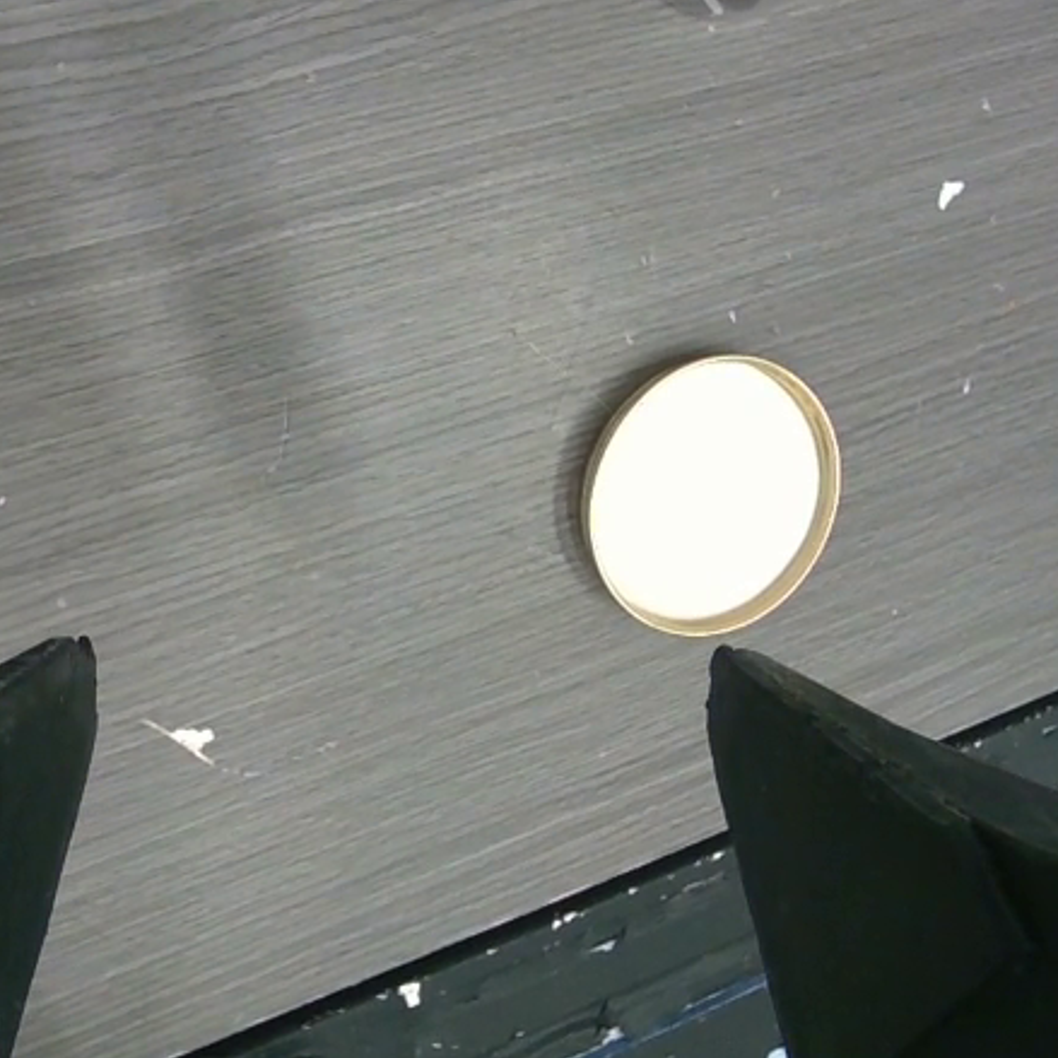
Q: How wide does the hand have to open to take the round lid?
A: 8.7 centimeters
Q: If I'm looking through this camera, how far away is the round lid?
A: 31.7 centimeters
